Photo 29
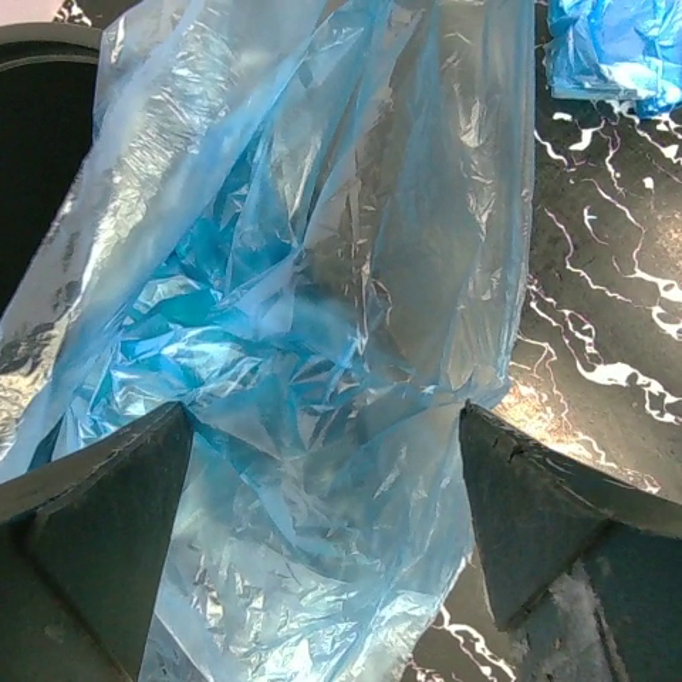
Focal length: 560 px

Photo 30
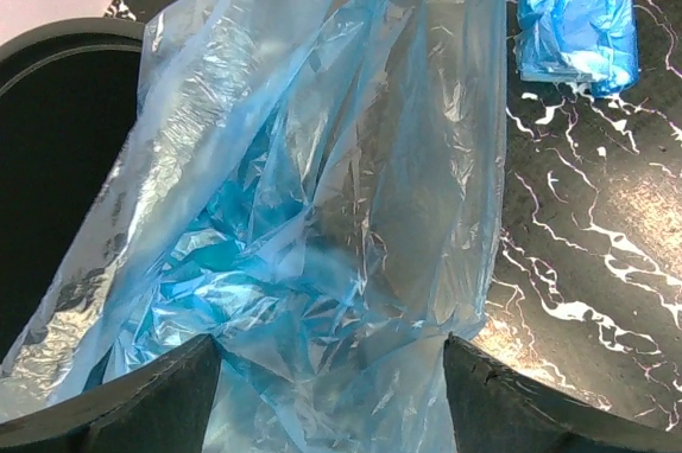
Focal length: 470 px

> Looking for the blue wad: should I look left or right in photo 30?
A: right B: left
A
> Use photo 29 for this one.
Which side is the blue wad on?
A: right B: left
A
